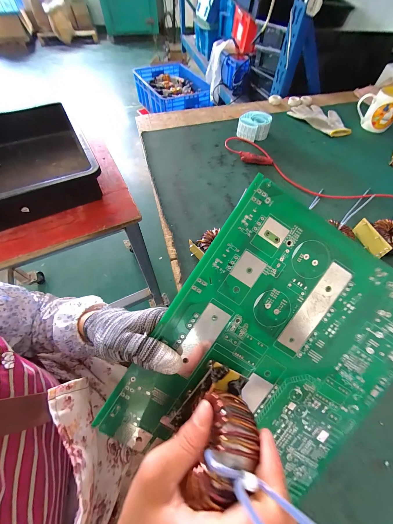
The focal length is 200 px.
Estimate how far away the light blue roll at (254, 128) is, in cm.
60.1
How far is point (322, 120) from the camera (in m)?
0.654
